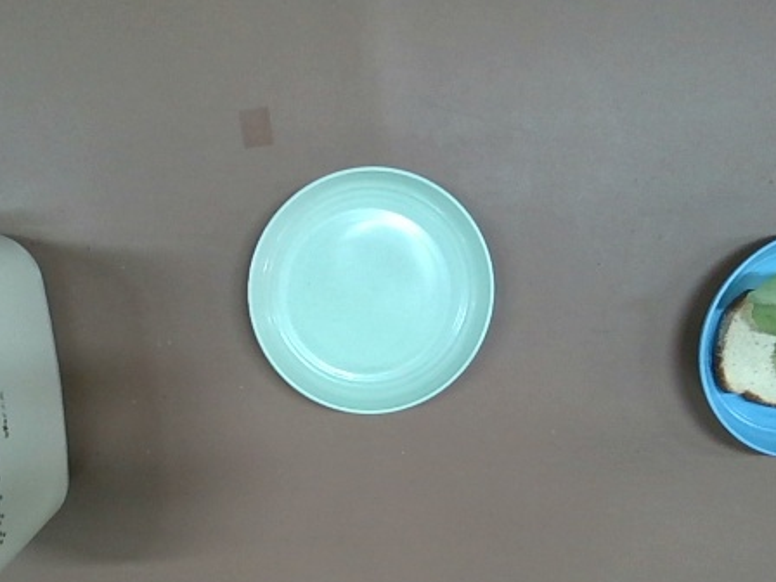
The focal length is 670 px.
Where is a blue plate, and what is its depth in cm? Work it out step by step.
Pixel: (371, 271)
Opposite edges: (370, 168), (370, 413)
Apparent size = 413 - 168 = 245 px
True size ≈ 19.9 cm
Depth = focal length × true size / apparent size = 670 × 19.9 / 245 = 54.4 cm
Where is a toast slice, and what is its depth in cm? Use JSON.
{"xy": [743, 349], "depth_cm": 56.8}
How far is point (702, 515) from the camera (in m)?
0.611
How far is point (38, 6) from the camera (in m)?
0.516
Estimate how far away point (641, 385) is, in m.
0.587
